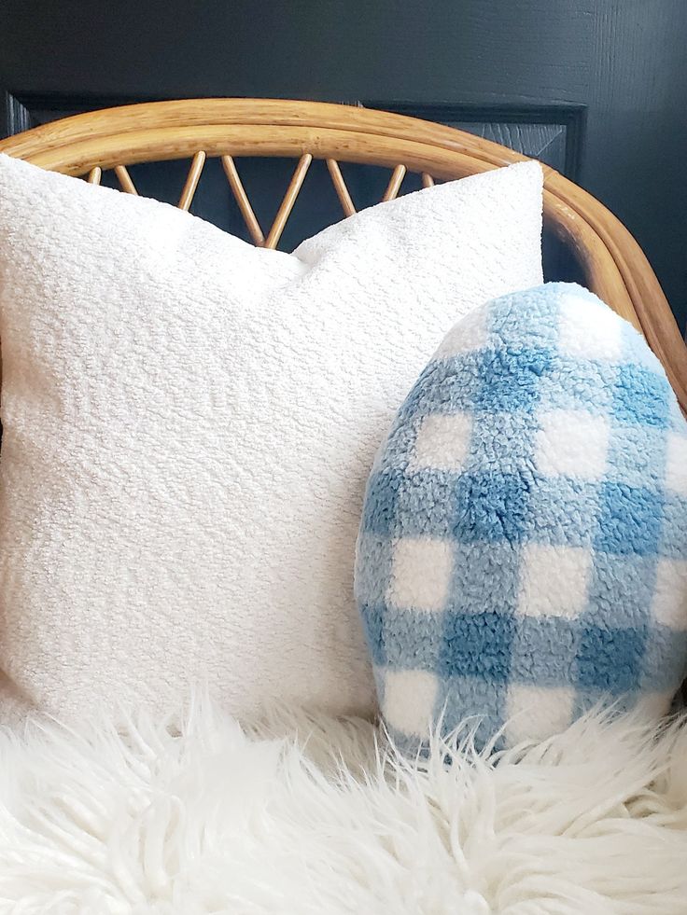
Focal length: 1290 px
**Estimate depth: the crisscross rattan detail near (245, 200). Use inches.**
44.4 in.

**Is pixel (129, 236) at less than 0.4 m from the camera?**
No.

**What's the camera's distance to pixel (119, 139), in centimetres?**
107.9 cm.

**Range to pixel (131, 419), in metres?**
0.856 m.

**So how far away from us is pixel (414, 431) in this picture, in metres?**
0.816 m.

